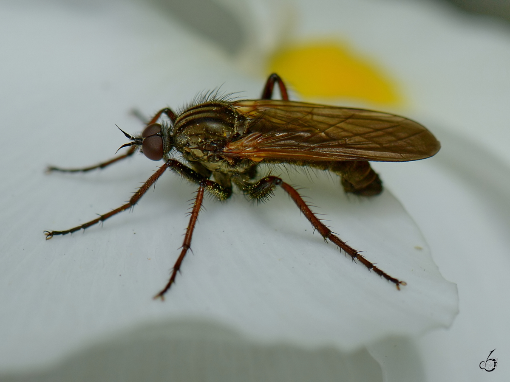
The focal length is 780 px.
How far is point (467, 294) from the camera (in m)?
0.035
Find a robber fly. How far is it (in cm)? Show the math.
Position in the image: (271, 140)
Endpoints: (48, 168), (436, 143)
Apparent size = √((436 − 48)² + (168 − 143)²) = 389 px
Physical size ≈ 1.9 cm
Distance = focal length × physical size / apparent size = 780 × 1.9 / 389 = 3.8 cm
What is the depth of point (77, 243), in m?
0.033
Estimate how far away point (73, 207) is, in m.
0.036
